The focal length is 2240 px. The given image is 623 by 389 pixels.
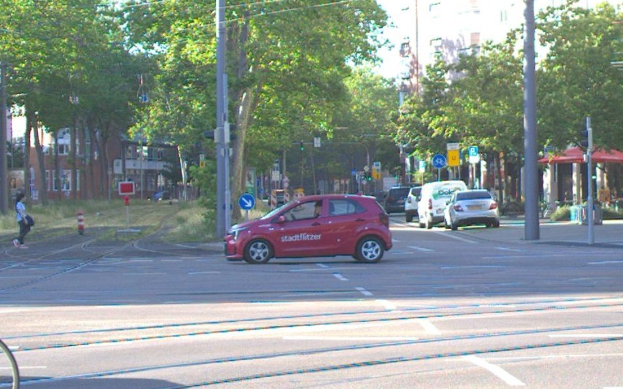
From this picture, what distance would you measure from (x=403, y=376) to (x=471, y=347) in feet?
10.5

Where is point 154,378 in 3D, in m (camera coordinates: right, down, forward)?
(-1.31, 1.54, 18.84)

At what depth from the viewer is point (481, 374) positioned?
18.4m

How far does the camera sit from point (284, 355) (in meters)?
21.2

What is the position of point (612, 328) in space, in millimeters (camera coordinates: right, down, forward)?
(3304, 1460, 24430)

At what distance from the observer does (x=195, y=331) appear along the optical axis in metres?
25.1

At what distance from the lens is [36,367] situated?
65.9 feet

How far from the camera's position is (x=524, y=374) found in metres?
18.3

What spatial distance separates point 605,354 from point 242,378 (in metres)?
3.66

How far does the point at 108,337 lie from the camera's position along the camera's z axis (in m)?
24.0

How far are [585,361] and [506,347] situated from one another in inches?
92.5

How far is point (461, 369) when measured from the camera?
1906cm

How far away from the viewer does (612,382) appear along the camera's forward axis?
17.7 metres

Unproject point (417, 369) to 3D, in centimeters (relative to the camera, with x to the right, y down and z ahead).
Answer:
(91, 150, 1926)

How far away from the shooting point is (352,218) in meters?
47.9

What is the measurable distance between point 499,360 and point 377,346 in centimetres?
249
